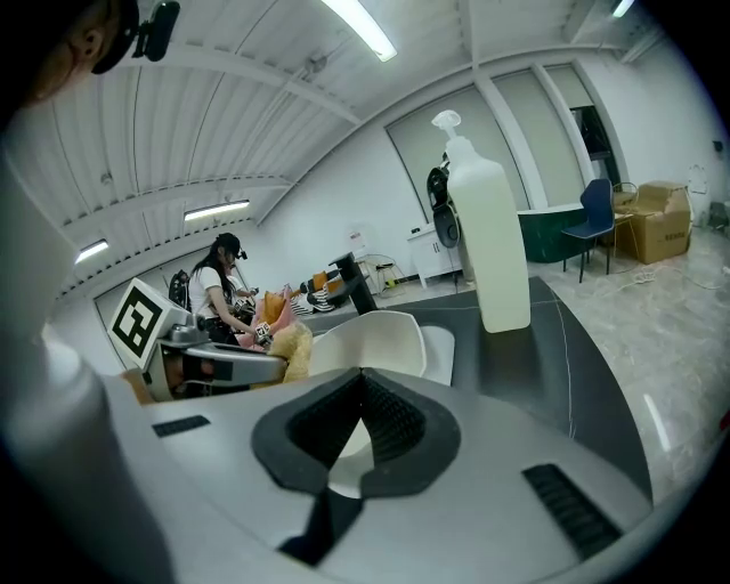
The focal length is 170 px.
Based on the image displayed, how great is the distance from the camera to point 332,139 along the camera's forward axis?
267.1cm

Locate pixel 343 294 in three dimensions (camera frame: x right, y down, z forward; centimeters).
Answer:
(-4.0, 1.6, 33.5)

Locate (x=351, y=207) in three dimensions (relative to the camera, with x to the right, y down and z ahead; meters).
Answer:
(-0.238, -1.550, 3.157)

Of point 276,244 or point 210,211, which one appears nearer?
point 210,211

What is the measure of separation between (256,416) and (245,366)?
12.7 cm

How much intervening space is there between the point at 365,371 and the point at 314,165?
166.08 inches

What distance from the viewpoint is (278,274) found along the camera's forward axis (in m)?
4.743

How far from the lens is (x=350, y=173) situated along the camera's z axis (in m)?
2.944

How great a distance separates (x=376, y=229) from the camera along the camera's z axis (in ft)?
10.116

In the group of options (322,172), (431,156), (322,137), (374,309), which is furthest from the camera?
(322,172)

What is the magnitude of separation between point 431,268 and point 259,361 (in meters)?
2.532

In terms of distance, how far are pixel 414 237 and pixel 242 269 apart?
4.379m

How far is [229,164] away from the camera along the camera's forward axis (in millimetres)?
2002

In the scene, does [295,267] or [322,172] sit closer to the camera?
[322,172]

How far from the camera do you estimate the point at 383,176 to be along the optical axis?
2.718 m

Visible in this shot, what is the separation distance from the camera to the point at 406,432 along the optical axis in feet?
0.210

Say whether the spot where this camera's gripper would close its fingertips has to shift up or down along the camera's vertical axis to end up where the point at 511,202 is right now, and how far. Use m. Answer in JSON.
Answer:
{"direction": "up", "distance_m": 0.147}

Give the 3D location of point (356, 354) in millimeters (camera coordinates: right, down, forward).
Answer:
(-19, 167, 408)

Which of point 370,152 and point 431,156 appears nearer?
point 431,156

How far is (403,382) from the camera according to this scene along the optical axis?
3.26 inches

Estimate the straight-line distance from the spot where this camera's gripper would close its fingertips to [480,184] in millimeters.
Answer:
222

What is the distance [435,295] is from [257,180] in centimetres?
387.7

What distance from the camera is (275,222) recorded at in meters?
4.228

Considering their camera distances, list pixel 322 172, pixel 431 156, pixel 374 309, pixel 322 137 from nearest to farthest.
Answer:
pixel 374 309 < pixel 431 156 < pixel 322 137 < pixel 322 172

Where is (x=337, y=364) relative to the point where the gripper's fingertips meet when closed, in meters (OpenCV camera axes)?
(-0.059, 0.136, 0.287)

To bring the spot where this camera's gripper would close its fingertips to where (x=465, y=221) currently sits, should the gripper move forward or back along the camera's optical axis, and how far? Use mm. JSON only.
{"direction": "forward", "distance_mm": 76}

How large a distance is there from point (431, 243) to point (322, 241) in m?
2.414
